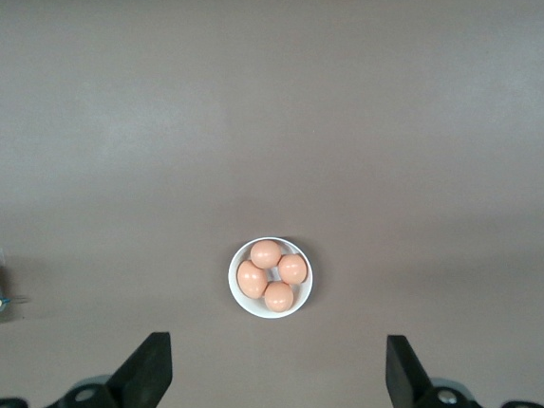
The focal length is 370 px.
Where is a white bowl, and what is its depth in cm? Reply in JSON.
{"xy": [256, 306], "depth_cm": 53.3}
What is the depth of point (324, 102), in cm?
52.7
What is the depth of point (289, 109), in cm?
52.9
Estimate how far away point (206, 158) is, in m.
0.543
